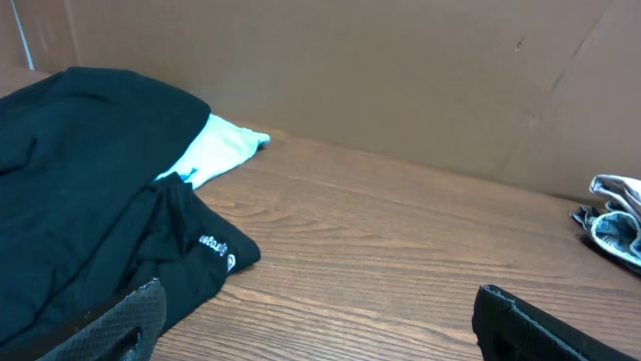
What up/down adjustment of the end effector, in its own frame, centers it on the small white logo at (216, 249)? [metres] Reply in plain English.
The up/down move of the end effector in its own frame that lines it up with the small white logo at (216, 249) is 0.113 m down.
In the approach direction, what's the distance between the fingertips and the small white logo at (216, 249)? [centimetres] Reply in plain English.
The approach depth from the fingertips to the small white logo at (216, 249) is about 16.6 cm.
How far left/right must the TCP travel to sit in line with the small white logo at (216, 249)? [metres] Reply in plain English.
Measured sideways from the fingers, the position of the small white logo at (216, 249) is 0.095 m left.
